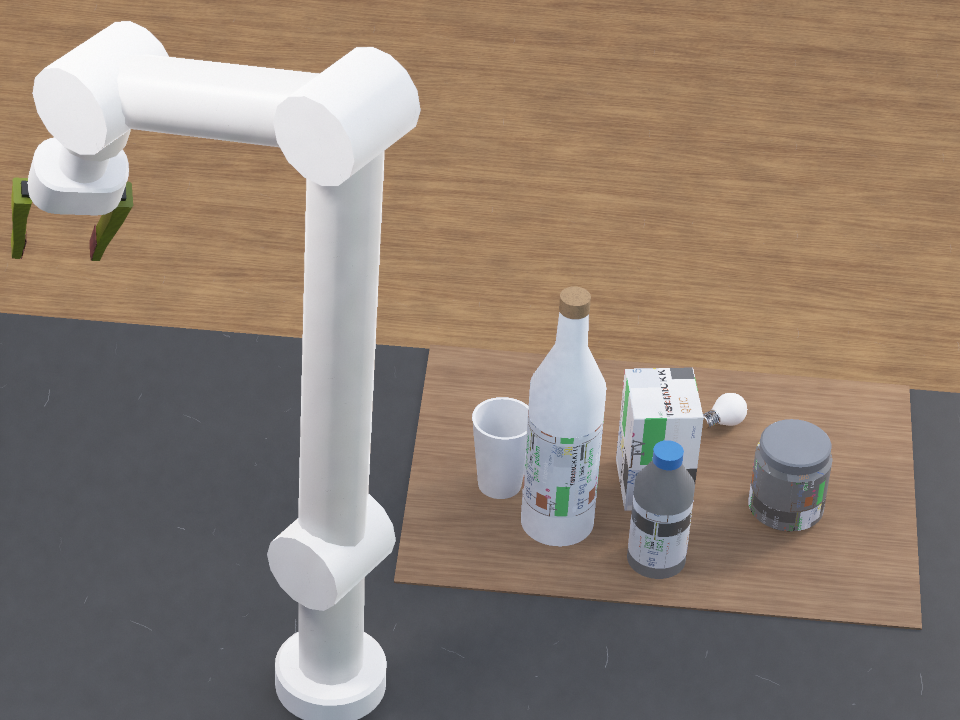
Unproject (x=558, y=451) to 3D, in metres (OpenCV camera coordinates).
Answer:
(0.078, 0.091, 2.738)

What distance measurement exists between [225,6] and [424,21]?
361 mm

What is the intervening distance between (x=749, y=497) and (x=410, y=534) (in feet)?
1.172

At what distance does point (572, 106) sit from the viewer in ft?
15.644

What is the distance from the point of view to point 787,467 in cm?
279.4

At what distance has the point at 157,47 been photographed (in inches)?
90.56

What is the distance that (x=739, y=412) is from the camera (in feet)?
9.690

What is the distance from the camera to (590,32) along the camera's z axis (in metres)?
4.946

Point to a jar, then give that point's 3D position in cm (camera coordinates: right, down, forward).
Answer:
(790, 475), at (31.7, 11.8, 280.1)

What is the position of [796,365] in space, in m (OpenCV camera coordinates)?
(0.491, 0.009, 4.264)

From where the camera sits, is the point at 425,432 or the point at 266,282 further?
the point at 266,282

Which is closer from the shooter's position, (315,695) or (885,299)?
(315,695)

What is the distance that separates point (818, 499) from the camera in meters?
2.830

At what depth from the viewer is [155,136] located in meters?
4.652

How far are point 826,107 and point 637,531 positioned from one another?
7.112ft

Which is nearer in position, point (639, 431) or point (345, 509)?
point (345, 509)

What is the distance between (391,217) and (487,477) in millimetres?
1697

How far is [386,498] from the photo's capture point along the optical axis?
2871mm
